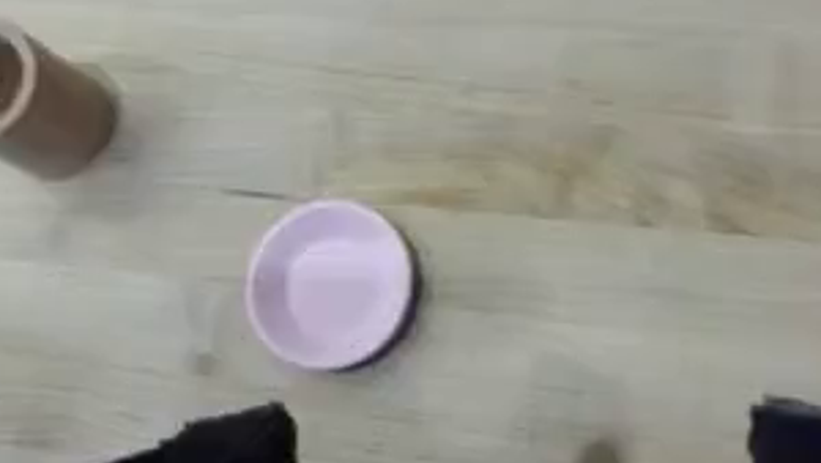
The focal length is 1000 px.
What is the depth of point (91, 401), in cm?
48.4
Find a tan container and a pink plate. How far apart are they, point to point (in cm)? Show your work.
Tan container: pixel (25, 108), depth ≈ 45.0 cm
Pink plate: pixel (329, 264), depth ≈ 46.6 cm
Offset in the image plane ≈ 15.0 cm
Depth offset = 46.6 − 45.0 = 1.6 cm
Distance = √(offset in the image plane² + depth offset²) = √(15.0² + 1.6²) = 15.1 cm
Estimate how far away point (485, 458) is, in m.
0.444
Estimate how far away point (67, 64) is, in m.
0.479
